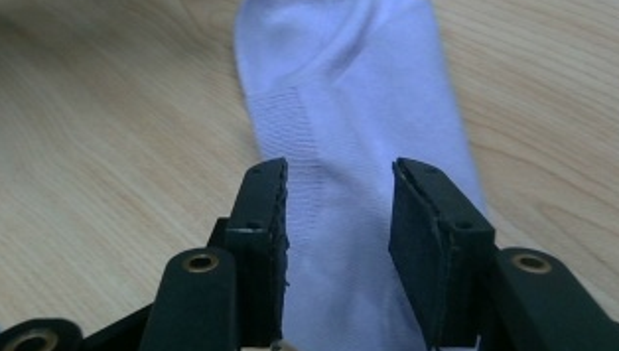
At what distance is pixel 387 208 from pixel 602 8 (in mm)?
130

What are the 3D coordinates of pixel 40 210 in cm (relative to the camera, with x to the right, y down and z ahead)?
(-9.2, 1.2, 14.5)

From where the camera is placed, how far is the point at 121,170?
0.150 meters

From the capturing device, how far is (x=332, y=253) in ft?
0.352

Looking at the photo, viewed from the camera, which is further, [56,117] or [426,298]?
[56,117]

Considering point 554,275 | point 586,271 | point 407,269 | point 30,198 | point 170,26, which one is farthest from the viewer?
point 170,26

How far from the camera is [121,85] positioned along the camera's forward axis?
0.166 metres

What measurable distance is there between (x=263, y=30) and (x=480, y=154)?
0.094 meters

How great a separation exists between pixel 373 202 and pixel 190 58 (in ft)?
0.332

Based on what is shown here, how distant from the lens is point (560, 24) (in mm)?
163

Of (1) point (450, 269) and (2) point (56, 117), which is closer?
(1) point (450, 269)

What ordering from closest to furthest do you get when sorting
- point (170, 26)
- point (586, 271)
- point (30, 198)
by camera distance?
point (586, 271) → point (30, 198) → point (170, 26)

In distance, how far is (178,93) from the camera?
0.162 metres

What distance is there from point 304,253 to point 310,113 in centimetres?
4.7

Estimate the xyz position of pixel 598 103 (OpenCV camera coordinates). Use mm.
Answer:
(99, -25, 147)

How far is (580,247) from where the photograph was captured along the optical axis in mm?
126

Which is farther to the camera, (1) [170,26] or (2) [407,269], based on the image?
(1) [170,26]

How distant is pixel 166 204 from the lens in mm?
143

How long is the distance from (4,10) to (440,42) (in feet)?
0.631

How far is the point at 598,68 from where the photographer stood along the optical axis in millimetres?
154

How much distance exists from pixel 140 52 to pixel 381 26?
0.097 metres

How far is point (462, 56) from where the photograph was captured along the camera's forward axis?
160 mm

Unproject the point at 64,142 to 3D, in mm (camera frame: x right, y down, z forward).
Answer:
(-91, -12, 156)
